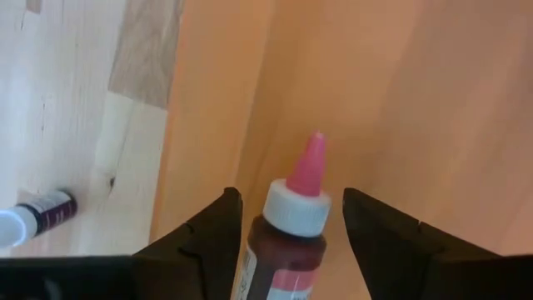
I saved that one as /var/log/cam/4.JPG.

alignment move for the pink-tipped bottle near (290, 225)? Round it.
0 cm to the left and 1 cm down, then it's aligned.
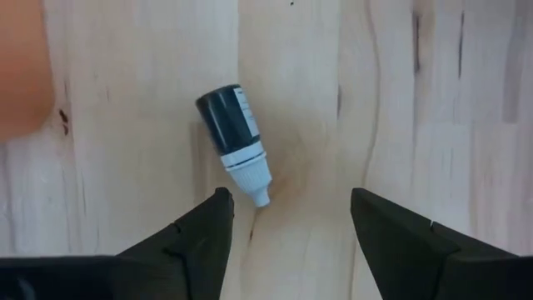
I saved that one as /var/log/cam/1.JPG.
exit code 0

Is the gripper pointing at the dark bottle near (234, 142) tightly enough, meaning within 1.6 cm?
Nope.
